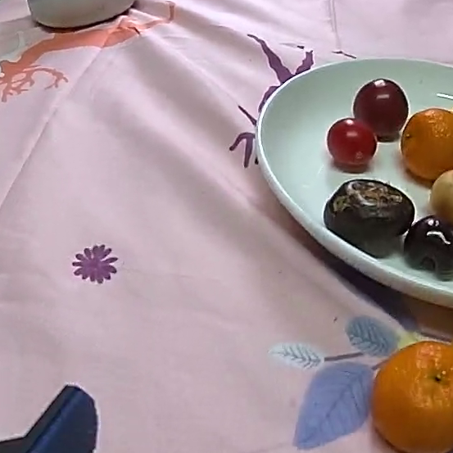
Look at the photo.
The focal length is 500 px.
Physically, between the orange @ (427, 396) and the small red fruit @ (349, 141), the wider object is the orange.
Against the small red fruit @ (349, 141), in depth from the camera, the orange @ (427, 396) is closer.
the on-screen vertical direction for getting the small red fruit @ (349, 141) to the orange @ (427, 396) is down
Vertical direction in the photo, the dark purple fruit @ (436, 245) to the small red fruit @ (349, 141): up.
Since the dark purple fruit @ (436, 245) won't move, the small red fruit @ (349, 141) must go to the right in the image to meet it.
